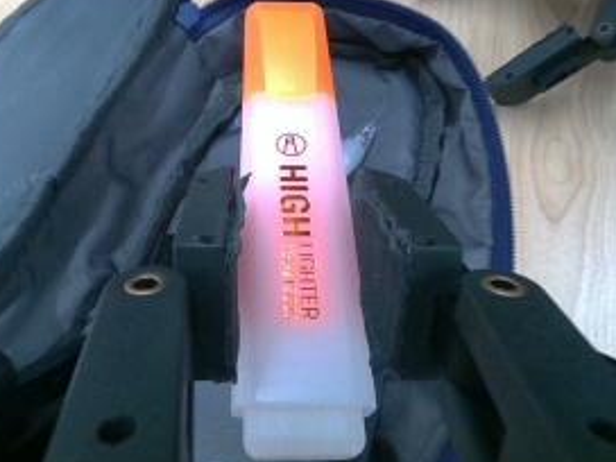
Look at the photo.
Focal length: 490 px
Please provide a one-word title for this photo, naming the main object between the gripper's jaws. Highlighter
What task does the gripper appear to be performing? The gripper appears to be putting a highlighter into an open fabric case or bag, or taking it out.
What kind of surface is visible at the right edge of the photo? Light wood-grain surface
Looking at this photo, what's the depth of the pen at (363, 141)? Depth: 20.9 cm.
